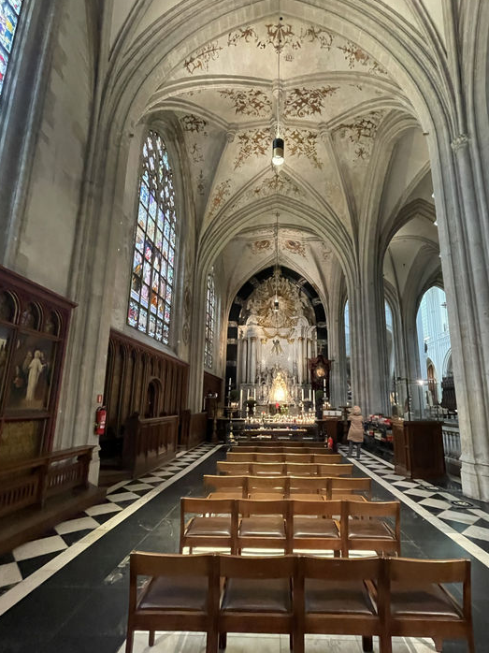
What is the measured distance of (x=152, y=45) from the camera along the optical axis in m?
7.28

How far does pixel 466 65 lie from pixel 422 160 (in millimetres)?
5524

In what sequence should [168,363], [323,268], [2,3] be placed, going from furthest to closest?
[323,268] → [168,363] → [2,3]

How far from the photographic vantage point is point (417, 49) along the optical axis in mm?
6592

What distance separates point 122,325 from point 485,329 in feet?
25.4

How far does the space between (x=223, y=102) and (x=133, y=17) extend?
401 centimetres

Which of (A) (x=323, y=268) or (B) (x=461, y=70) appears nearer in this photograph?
(B) (x=461, y=70)

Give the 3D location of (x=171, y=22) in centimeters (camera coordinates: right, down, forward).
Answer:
(-154, -652, 731)

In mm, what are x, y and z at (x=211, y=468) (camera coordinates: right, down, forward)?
(-713, 3211, 7364)

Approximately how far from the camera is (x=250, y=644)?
185cm

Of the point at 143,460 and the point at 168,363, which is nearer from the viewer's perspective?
the point at 143,460

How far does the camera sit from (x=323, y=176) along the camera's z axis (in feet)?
42.7

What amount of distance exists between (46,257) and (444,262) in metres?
6.73

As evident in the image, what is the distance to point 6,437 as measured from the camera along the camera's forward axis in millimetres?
4183

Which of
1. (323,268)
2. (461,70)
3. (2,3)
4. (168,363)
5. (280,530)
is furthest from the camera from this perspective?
(323,268)

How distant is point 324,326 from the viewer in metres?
21.4

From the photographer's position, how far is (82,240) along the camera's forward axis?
593 cm

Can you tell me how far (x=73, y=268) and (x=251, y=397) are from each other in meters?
16.3

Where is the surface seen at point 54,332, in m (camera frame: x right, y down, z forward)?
(-2.84, 0.10, 5.13)

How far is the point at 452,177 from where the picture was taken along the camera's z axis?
5752mm

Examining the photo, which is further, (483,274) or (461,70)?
(461,70)

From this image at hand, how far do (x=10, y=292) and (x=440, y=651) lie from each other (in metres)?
5.22

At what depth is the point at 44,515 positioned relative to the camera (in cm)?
372
